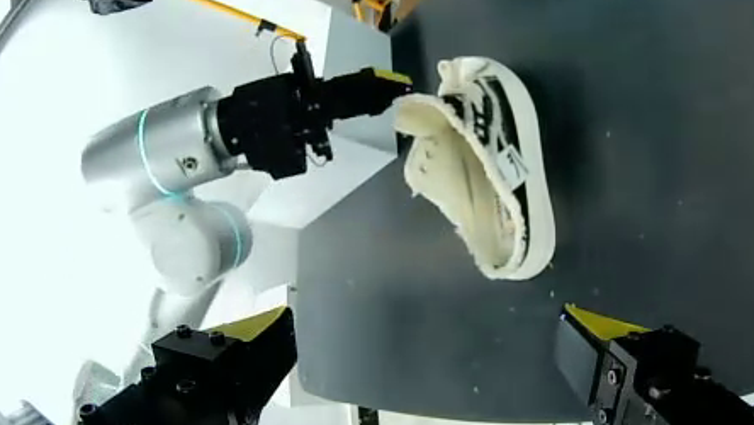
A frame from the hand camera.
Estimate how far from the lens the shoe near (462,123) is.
roughly 12.1 in
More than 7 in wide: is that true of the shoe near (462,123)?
no
